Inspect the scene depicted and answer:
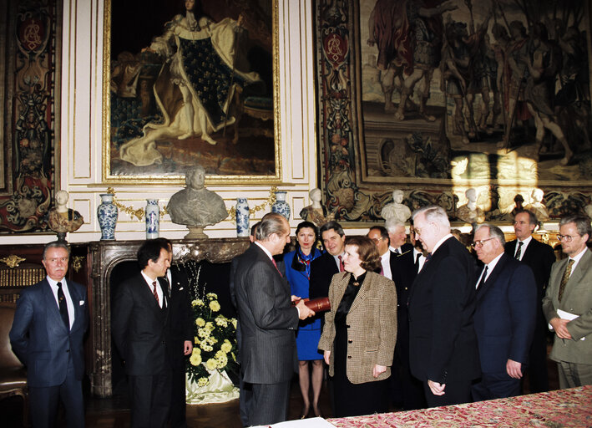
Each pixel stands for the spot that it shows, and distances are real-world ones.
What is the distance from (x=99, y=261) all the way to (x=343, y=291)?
152 inches

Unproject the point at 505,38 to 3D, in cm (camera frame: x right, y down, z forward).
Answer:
(380, -317, 893)

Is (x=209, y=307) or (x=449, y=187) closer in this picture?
(x=209, y=307)

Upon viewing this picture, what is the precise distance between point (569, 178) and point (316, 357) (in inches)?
266

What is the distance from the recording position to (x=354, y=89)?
8.18 meters

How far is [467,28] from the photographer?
8750mm

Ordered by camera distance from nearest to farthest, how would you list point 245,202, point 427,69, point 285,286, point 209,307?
point 285,286 → point 209,307 → point 245,202 → point 427,69

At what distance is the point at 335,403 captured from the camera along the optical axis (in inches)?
149

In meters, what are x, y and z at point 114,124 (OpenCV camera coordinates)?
(-2.65, -1.30, 7.21)

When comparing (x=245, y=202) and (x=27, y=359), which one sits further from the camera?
(x=245, y=202)

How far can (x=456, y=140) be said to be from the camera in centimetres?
862

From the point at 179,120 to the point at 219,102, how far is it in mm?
683

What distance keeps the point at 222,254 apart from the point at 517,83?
6.26 m

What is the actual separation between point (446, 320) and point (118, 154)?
5671 millimetres

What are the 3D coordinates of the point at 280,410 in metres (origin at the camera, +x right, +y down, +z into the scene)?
(-0.11, 1.40, 3.50)

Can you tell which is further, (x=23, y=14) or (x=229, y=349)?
(x=23, y=14)

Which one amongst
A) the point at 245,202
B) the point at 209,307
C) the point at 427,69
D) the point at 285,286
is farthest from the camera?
the point at 427,69

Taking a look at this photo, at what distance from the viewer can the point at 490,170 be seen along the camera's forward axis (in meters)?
8.80

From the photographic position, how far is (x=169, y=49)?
7445mm

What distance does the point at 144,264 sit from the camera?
3996mm

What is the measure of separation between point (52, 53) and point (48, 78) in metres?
0.39

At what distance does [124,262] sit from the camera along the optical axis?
23.5 feet

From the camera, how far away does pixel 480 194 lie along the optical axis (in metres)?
8.71
